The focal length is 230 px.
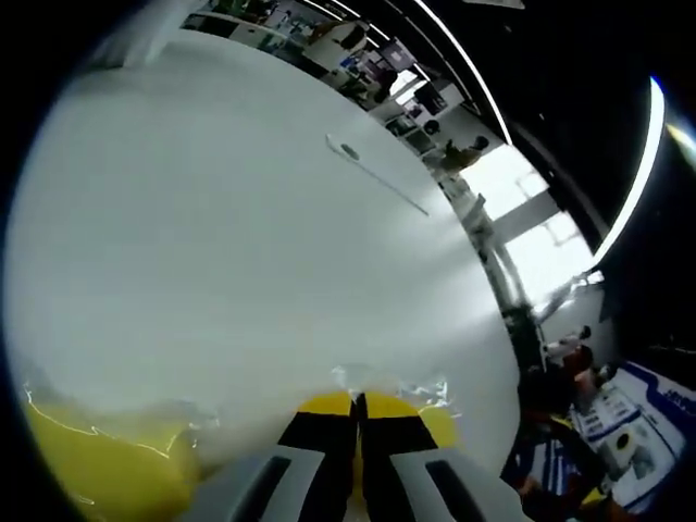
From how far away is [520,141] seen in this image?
3.273 metres

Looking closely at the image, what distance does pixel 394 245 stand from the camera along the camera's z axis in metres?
0.290

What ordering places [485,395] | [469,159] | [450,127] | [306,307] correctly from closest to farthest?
[306,307]
[485,395]
[469,159]
[450,127]

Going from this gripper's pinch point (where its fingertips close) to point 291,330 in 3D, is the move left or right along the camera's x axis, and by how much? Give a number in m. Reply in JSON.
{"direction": "left", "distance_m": 0.039}

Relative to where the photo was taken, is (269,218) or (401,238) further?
(401,238)

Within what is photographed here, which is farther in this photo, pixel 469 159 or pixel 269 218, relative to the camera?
pixel 469 159

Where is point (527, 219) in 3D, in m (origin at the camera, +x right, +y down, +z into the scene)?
(3.317, -1.300, 3.529)

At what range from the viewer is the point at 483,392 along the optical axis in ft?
1.010

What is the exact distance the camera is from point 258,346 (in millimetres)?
113

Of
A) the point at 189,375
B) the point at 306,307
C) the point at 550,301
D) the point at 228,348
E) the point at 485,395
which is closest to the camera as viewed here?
the point at 189,375

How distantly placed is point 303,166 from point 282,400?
226mm

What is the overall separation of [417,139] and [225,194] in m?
3.160

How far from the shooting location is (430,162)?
105.99 inches

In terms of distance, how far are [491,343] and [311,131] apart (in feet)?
1.782

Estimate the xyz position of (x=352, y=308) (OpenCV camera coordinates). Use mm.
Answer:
(-6, 18, 182)

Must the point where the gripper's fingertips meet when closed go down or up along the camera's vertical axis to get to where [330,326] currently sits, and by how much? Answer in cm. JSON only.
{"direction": "up", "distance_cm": 2.2}

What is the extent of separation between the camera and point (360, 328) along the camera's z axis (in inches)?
6.97

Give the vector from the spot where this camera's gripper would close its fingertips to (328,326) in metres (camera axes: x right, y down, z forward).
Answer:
(-0.019, -0.022, 0.031)

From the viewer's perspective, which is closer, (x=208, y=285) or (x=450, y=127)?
(x=208, y=285)

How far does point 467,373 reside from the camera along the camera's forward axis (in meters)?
0.288

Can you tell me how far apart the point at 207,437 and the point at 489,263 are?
234.3cm

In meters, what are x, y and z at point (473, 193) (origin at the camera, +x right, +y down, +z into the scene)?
(2.446, -1.978, 4.250)

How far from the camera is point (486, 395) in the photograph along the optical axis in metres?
0.313

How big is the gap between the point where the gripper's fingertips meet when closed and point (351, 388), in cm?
2.9

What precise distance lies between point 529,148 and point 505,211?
1.580 m

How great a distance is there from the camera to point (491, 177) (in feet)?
13.109

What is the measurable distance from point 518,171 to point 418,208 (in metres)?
5.027
